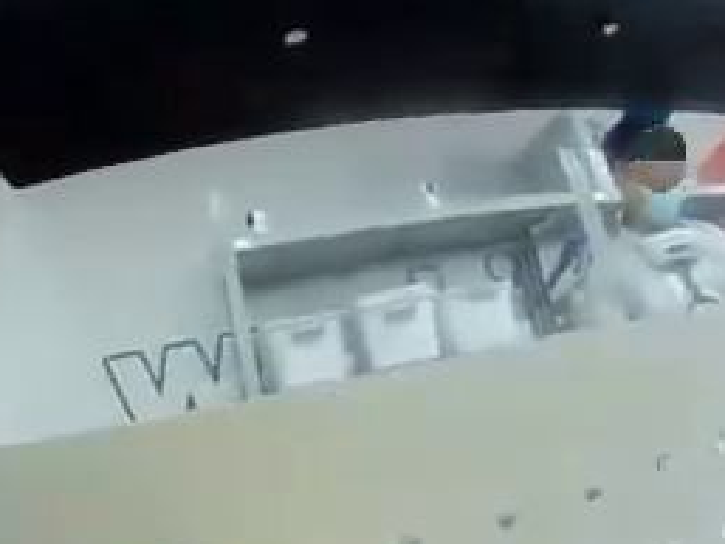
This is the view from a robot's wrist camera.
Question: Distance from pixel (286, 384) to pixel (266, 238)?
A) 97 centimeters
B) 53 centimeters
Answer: B

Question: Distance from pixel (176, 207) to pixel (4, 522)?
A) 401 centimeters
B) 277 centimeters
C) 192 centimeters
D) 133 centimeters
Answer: B

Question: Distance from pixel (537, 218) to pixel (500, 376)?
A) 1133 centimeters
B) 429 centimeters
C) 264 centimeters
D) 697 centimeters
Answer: C

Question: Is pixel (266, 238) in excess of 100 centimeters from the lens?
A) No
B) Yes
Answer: B

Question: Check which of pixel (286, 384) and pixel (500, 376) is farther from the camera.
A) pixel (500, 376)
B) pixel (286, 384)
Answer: B

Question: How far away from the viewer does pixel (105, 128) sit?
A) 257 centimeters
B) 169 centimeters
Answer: A

